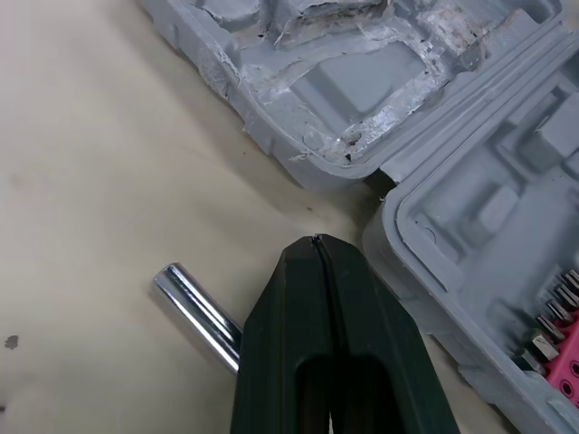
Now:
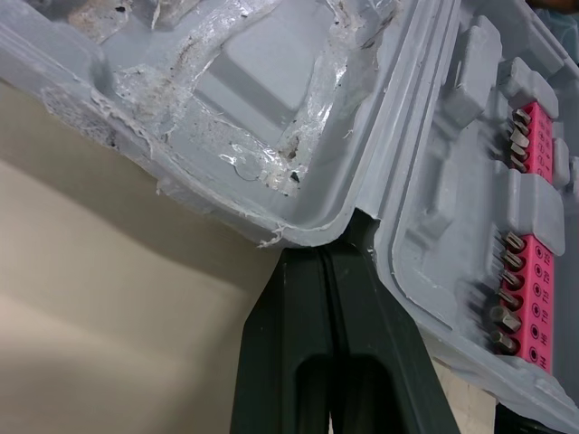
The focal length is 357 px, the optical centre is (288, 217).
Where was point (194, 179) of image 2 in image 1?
moved
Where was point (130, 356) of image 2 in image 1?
out of view
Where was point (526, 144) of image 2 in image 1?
out of view
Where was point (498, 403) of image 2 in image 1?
out of view
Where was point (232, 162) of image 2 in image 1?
moved
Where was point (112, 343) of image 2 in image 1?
out of view
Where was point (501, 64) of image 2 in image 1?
out of view
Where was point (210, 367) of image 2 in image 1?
out of view
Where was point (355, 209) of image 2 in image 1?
moved
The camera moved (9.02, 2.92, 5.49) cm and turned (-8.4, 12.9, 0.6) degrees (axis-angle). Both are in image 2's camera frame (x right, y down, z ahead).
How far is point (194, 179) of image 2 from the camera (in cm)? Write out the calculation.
In image 1: it moved, so can't triangulate
Depth by eye ≈ 6.7 cm
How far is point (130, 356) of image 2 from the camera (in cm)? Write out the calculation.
In image 1: out of view, so can't triangulate
Depth by eye ≈ 8.2 cm
